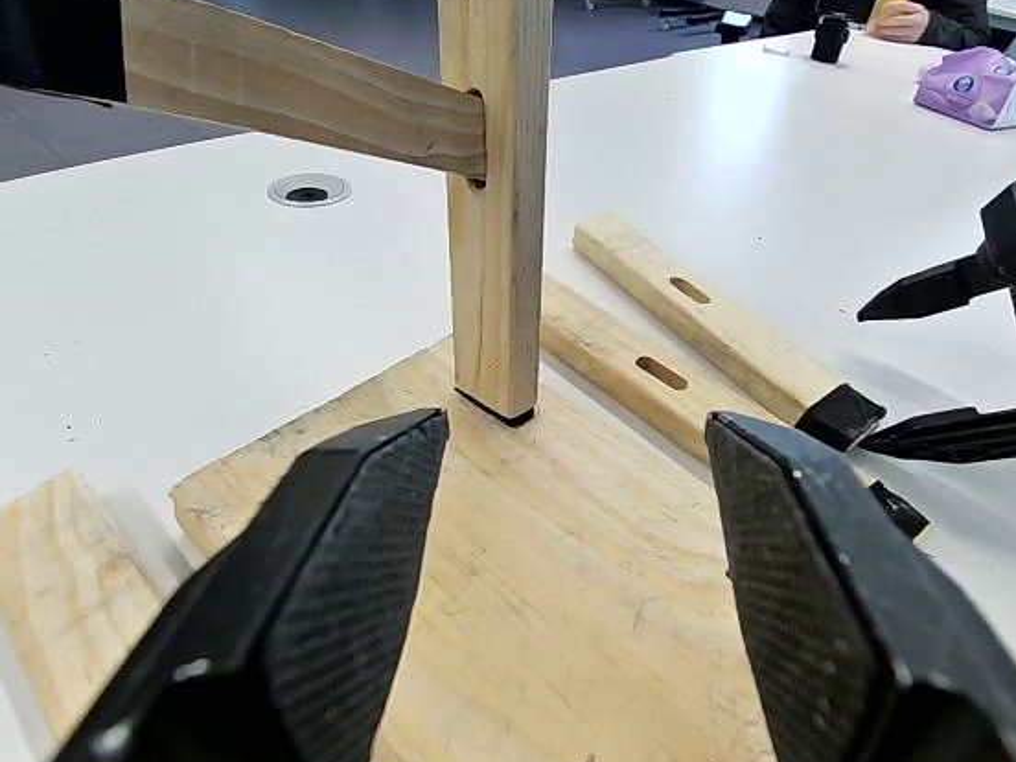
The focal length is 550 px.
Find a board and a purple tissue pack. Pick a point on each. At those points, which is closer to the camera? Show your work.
Board: at (575, 645), depth: about 17.1 cm
Purple tissue pack: at (976, 85), depth: about 70.5 cm
Compare the depths: 17.1 < 70.5
Closer: board
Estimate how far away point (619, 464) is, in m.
0.230
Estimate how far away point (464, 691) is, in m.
0.158
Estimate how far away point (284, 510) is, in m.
0.064
